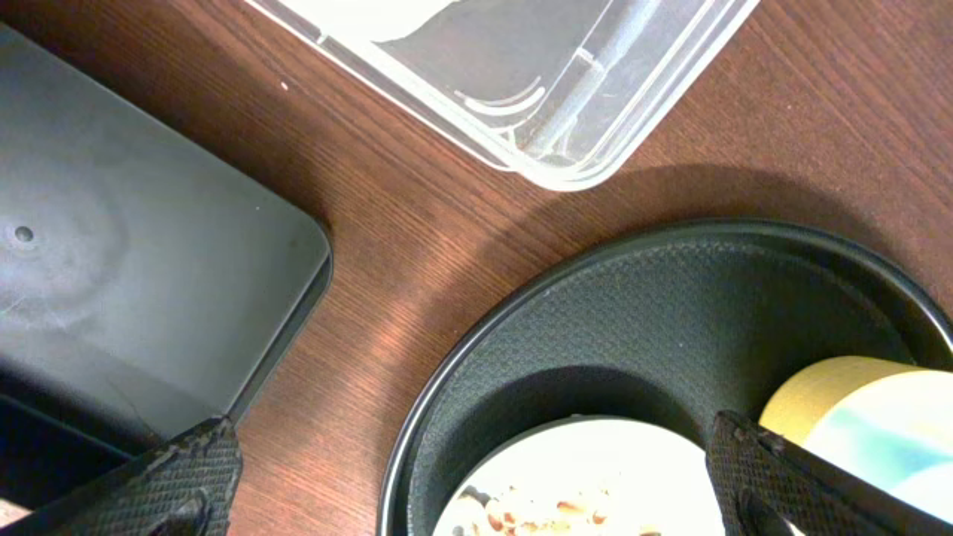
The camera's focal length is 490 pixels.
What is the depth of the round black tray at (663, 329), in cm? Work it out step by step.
True span ≈ 27.9 cm
Edges: (404, 426), (897, 268)
Span in pixels = sqrt((897 - 404)^2 + (426 - 268)^2) = 518 px
Depth = focal length * true span / span in pixels = 490 * 27.9 / 518 = 26.4 cm
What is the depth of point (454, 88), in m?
0.234
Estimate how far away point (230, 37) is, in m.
0.223
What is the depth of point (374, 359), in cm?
26.4
